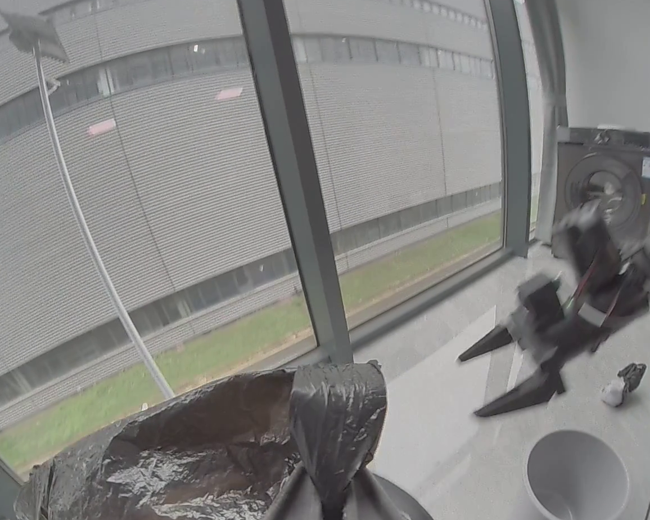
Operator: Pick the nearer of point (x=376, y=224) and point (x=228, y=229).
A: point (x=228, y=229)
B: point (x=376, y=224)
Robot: A
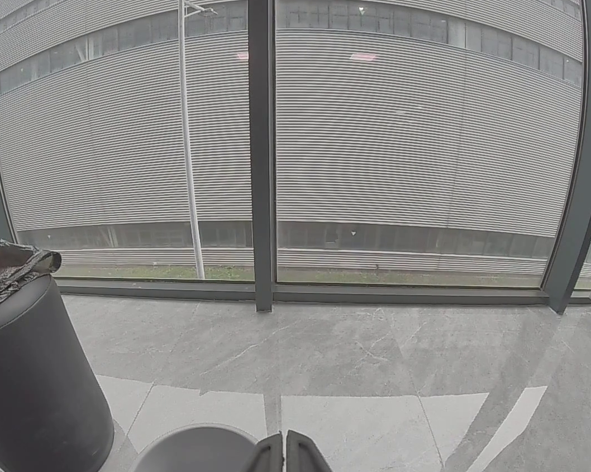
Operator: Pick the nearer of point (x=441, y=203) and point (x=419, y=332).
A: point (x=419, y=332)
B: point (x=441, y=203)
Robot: A
